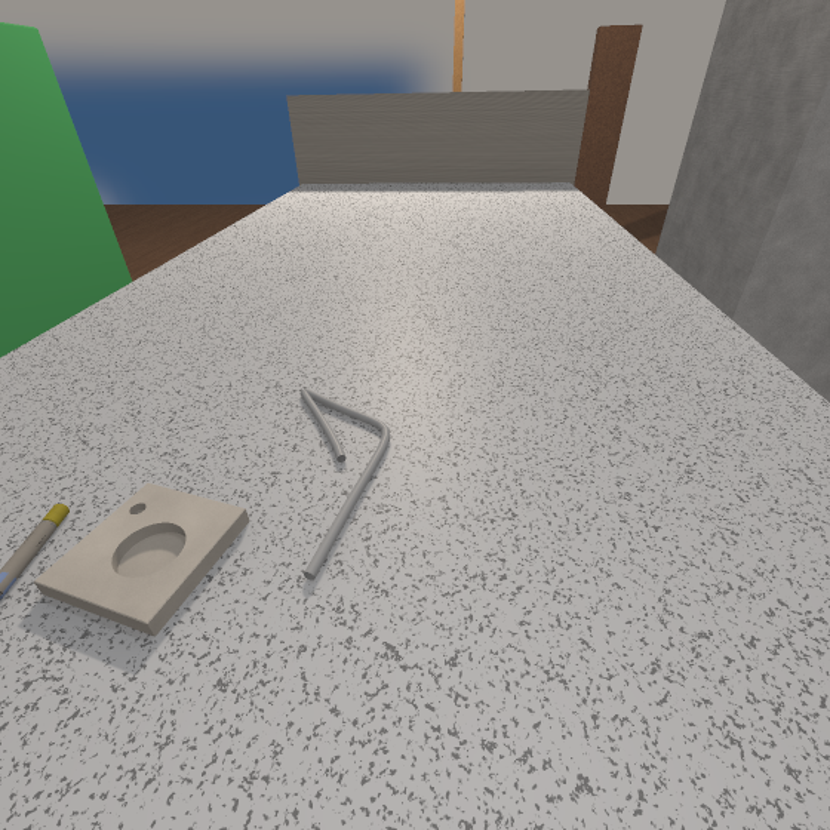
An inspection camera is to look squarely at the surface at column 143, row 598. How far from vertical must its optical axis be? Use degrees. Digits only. 0
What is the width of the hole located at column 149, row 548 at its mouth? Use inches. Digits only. 1.4
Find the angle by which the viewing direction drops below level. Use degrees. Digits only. 35
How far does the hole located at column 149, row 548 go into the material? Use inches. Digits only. 0.3
